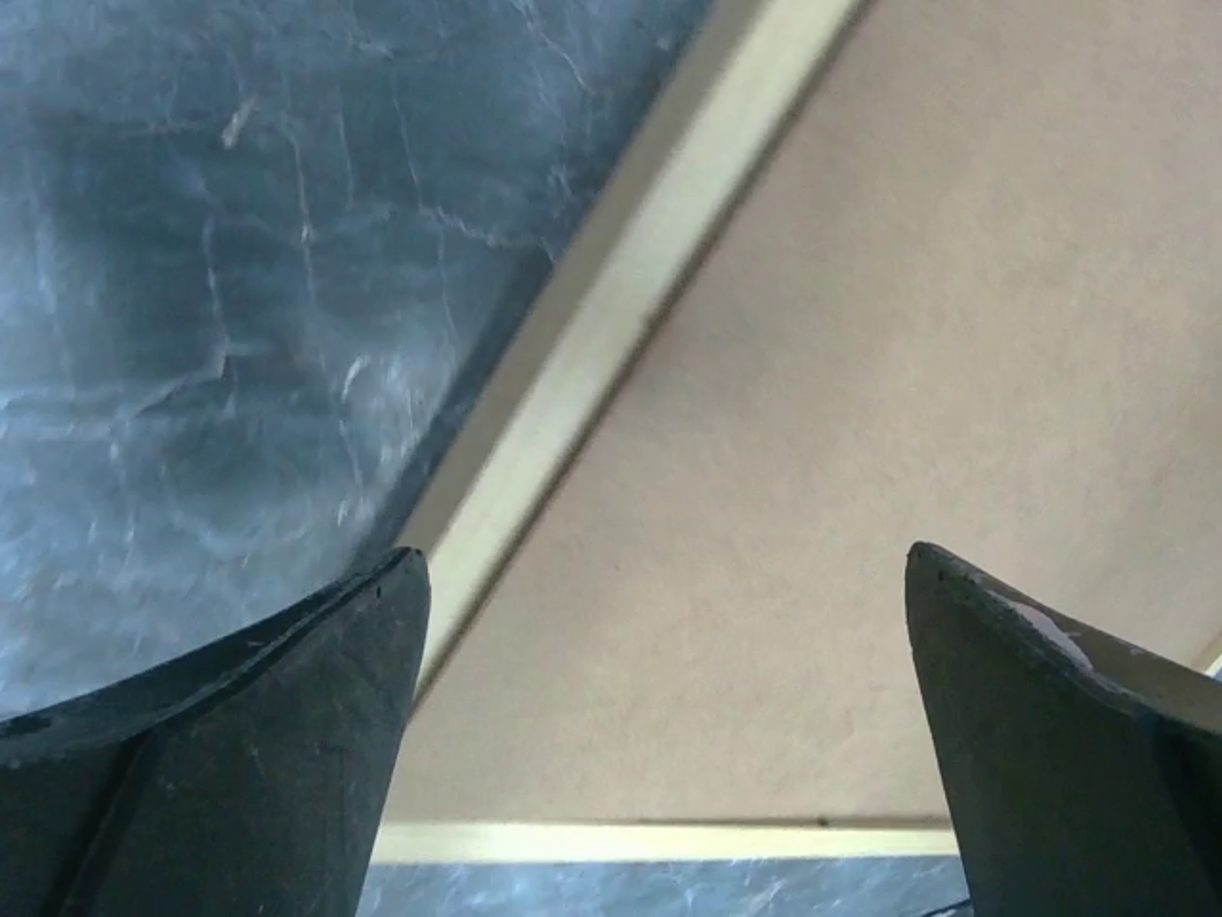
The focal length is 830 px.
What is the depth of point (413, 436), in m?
0.159
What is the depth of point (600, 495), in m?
0.175
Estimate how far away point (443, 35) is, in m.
0.127
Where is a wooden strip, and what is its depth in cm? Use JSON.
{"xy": [596, 314], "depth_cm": 15.6}
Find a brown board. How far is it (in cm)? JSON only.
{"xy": [1062, 333], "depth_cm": 21.5}
